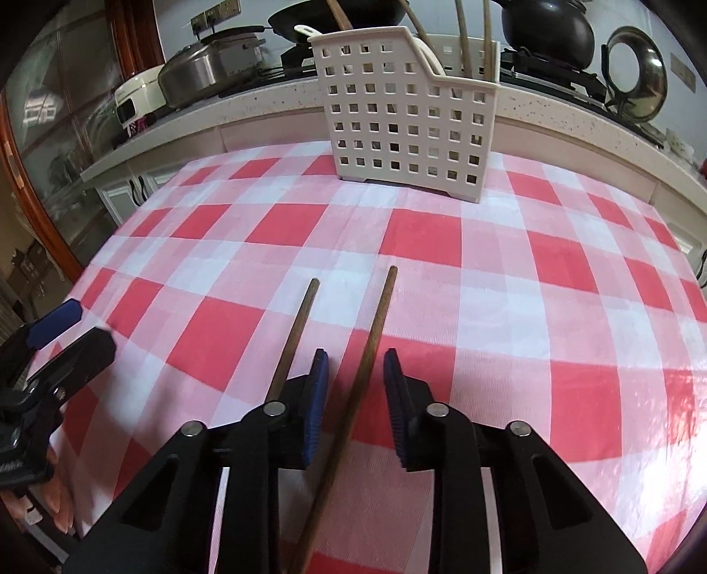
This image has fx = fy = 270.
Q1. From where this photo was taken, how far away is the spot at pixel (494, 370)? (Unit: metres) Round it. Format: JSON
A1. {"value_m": 0.12}

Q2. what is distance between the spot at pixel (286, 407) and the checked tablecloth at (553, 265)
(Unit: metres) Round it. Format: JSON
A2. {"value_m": 0.19}

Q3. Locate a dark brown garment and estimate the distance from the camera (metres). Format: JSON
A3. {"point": null, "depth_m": null}

